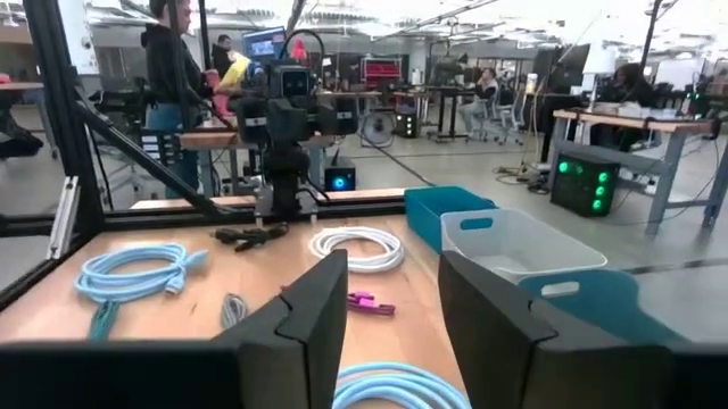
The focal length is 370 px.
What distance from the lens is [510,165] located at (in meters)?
4.699

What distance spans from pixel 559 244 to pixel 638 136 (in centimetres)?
331.9

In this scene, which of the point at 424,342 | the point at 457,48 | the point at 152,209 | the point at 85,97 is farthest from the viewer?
the point at 457,48

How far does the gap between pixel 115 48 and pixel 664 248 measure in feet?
18.023

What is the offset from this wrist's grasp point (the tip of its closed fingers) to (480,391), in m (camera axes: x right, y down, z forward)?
(0.015, 0.022, -0.030)

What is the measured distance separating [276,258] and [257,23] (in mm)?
4704

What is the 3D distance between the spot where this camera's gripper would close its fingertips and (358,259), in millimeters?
447

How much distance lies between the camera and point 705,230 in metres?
2.942

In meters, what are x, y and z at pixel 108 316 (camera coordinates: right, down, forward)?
(-0.297, 0.133, 0.429)

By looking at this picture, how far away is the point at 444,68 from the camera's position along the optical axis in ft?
16.821

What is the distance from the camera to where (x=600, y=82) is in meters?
3.562

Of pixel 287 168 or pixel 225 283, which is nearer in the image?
pixel 225 283

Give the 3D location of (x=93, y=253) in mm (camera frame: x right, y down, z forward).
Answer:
(-446, 85, 608)

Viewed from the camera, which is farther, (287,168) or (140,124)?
(140,124)

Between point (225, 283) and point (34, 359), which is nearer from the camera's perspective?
point (34, 359)

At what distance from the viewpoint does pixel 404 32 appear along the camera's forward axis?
16.486 ft

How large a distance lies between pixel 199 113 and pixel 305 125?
1.831 meters

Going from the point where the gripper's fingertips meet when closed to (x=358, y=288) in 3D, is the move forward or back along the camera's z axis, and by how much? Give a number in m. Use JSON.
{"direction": "forward", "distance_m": 0.407}

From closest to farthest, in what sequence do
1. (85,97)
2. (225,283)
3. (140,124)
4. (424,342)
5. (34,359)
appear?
(34,359)
(424,342)
(225,283)
(85,97)
(140,124)

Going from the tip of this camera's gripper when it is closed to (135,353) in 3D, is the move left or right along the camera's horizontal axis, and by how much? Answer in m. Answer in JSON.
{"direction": "left", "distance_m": 0.031}

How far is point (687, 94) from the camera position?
2.990 metres

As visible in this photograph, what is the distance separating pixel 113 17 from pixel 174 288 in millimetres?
4769

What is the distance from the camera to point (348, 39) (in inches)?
195.42

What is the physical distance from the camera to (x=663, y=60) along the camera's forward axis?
137.04 inches

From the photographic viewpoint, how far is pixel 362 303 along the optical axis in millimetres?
461

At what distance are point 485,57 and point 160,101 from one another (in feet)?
14.247

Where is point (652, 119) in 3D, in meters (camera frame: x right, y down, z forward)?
(2.197, -0.629, 2.773)
